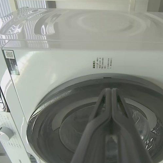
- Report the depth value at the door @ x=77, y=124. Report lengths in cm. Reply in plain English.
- The door @ x=77, y=124 sits 52.7cm from the camera.
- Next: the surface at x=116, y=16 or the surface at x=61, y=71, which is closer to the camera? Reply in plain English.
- Of the two, the surface at x=116, y=16 and the surface at x=61, y=71, the one nearest the camera is the surface at x=61, y=71.
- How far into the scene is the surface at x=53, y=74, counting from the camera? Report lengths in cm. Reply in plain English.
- The depth of the surface at x=53, y=74 is 40.7cm.
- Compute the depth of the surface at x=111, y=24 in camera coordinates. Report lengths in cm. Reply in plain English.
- The surface at x=111, y=24 lies at roughly 50.0cm from the camera.
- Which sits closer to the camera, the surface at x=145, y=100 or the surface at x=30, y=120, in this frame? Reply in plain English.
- Comparing how far the surface at x=145, y=100 and the surface at x=30, y=120 are from the camera, the nearer is the surface at x=145, y=100.
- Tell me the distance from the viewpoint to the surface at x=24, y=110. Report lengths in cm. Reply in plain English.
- The surface at x=24, y=110 appears at a camera distance of 49.4cm.
